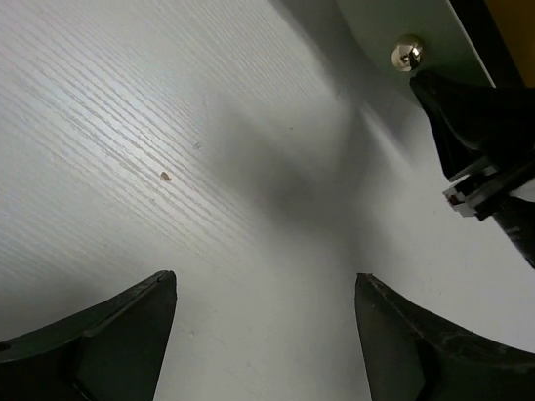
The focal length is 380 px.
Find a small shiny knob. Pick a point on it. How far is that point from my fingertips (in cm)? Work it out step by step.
Where the fingertips would meet: pixel (263, 281), depth ≈ 14.9 cm
Small shiny knob: pixel (407, 53), depth ≈ 25.4 cm
Forward = object depth - fingertip depth = 25.4 - 14.9 = 10.5 cm
Right of the fingertips ≈ 9.2 cm
Down from the fingertips ≈ -14.0 cm
Distance = sqrt(forward^2 + right^2 + down^2) = sqrt(10.5^2 + 9.2^2 + (-14.0)^2) = 19.8 cm
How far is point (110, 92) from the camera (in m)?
0.214
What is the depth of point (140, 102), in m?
0.223
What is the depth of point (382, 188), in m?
0.343
